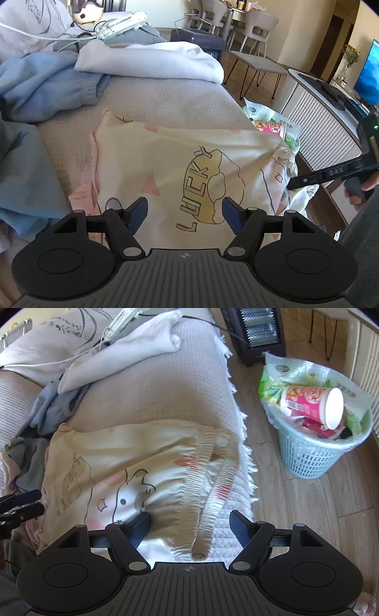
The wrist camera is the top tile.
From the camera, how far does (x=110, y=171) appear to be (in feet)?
0.61

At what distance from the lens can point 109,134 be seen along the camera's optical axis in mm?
210

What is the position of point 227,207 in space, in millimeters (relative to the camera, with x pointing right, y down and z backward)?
(31, 35, -123)

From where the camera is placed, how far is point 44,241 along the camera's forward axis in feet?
0.17

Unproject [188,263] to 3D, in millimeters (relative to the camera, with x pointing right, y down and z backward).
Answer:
(2, 36, -53)

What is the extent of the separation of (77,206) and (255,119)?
0.57 metres

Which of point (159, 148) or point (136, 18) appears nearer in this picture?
point (159, 148)

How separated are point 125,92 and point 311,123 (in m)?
0.67

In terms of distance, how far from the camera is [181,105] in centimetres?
31.3

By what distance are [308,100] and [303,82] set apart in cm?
8.5

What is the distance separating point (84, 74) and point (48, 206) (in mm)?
239

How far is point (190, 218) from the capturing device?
0.18m

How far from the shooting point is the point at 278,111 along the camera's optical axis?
27.61 inches

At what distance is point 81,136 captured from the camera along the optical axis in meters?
0.24

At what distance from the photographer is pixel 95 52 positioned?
0.26 m

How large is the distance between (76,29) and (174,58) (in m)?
1.04

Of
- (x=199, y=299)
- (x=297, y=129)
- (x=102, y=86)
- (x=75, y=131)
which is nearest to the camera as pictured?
(x=199, y=299)

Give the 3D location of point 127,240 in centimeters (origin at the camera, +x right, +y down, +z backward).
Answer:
(-2.4, 3.5, -6.6)

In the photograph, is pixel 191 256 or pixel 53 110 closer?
pixel 191 256

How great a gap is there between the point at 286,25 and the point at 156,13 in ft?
7.54

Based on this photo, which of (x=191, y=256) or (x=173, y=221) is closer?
(x=191, y=256)

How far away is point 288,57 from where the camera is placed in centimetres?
242.5

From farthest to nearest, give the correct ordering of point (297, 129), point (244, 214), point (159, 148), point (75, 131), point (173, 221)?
point (297, 129), point (75, 131), point (159, 148), point (173, 221), point (244, 214)
